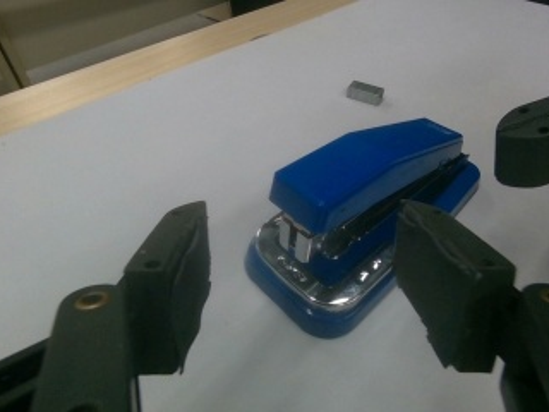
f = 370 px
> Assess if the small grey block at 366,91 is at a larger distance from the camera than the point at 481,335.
yes
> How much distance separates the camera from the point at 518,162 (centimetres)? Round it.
roughly 12cm
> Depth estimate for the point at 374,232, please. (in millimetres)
roughly 158mm
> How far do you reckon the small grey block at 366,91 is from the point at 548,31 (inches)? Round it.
roughly 9in
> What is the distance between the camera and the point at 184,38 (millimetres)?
roughly 388mm
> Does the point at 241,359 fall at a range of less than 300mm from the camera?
yes
